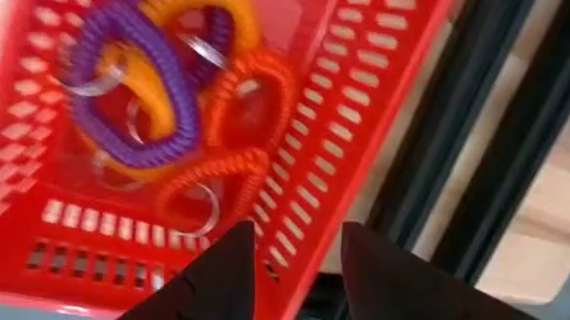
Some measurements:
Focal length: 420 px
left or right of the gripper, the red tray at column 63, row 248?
Left
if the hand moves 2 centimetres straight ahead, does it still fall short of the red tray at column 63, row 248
Yep
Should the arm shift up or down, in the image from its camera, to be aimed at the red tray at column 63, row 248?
Down
